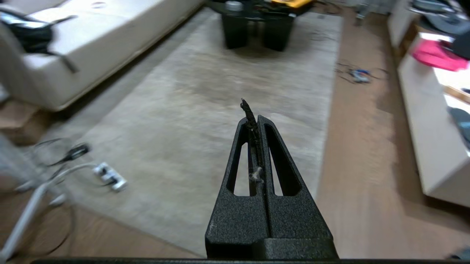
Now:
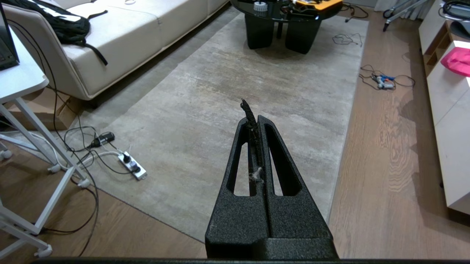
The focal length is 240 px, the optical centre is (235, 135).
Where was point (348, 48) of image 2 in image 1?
[323, 43]
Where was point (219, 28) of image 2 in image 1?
[194, 29]
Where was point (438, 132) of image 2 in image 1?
[412, 122]
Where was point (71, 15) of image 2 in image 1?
[34, 21]
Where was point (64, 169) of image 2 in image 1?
[34, 187]
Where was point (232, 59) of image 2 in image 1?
[210, 60]
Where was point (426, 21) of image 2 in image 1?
[394, 15]
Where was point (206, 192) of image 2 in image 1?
[189, 198]
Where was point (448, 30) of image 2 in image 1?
[414, 23]
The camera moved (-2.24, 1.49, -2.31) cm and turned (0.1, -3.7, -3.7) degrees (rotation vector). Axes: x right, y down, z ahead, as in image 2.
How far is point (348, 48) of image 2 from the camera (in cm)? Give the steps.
Same point in image 1: (323, 43)
Lens distortion: small
Without the rotation = (323, 43) rotated by (-0.1, 3.7, 3.7) degrees = (347, 48)
Disparity in x = 347 − 348 = -1 px, too small to triangulate
Depth by eye ≈ 229.6 cm
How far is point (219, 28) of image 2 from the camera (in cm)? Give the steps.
Same point in image 1: (194, 29)
Lens distortion: small
Without the rotation = (194, 29) rotated by (-0.1, 3.7, 3.7) degrees = (217, 28)
Disparity in x = 217 − 219 = -2 px, too small to triangulate
Depth by eye ≈ 253.2 cm
